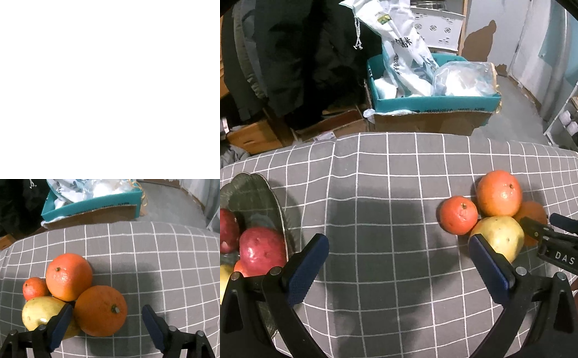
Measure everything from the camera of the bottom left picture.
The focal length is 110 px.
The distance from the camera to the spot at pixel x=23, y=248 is 19.4 centimeters.
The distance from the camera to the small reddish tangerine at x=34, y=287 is 12.9 centimeters.
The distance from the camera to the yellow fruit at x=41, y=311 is 9.4 centimeters.
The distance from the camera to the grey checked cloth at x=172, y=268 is 16.2 centimeters.
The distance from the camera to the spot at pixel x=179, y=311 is 13.7 centimeters.
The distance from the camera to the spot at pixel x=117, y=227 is 18.0 centimeters.
